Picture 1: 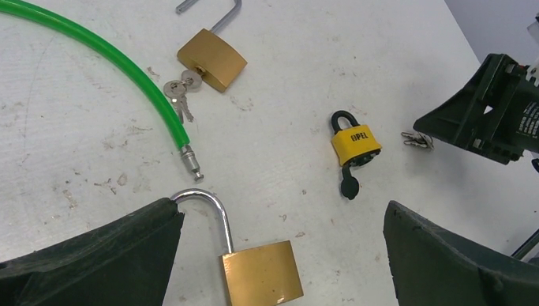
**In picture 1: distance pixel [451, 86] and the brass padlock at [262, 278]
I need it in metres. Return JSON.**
{"answer_m": 0.451}

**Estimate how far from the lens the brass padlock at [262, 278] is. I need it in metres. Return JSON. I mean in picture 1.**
{"answer_m": 0.282}

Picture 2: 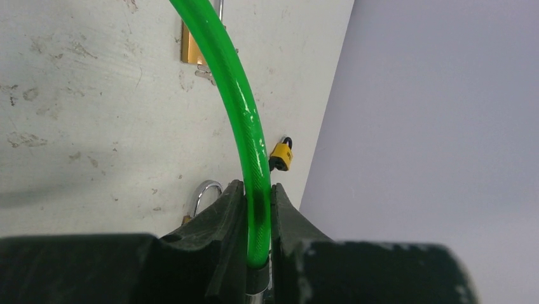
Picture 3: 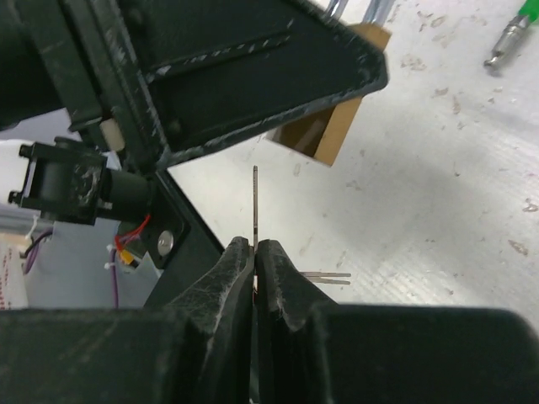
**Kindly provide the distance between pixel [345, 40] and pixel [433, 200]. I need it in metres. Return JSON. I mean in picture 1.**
{"answer_m": 0.244}

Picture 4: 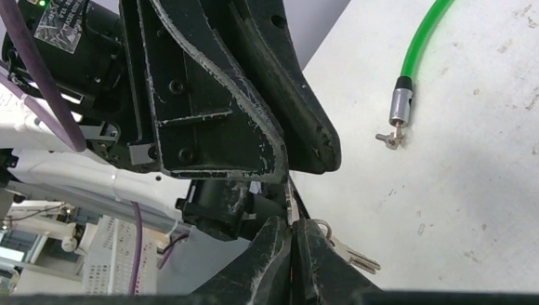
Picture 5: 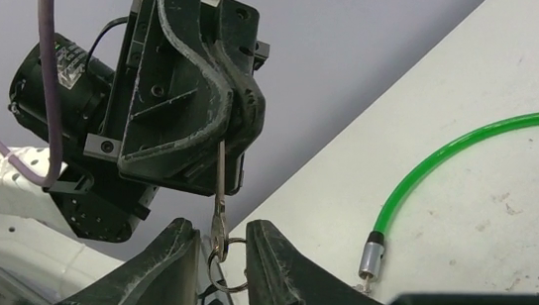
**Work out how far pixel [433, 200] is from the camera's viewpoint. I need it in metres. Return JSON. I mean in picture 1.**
{"answer_m": 0.426}

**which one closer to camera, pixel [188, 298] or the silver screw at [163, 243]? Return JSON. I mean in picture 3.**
{"answer": "pixel [188, 298]"}

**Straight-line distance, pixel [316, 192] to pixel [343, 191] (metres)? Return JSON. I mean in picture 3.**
{"answer_m": 0.025}

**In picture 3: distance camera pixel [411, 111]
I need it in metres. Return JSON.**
{"answer_m": 0.265}

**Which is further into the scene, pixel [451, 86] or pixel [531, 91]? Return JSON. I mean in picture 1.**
{"answer": "pixel [451, 86]"}

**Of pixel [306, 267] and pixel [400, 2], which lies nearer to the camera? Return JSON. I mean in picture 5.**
{"answer": "pixel [306, 267]"}

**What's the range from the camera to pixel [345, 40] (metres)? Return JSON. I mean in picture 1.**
{"answer_m": 0.469}

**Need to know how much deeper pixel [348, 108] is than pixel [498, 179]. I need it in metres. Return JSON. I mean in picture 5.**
{"answer_m": 0.331}

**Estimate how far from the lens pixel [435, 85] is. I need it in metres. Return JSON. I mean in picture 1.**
{"answer_m": 0.523}

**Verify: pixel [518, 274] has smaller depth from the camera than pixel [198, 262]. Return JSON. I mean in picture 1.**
{"answer": true}

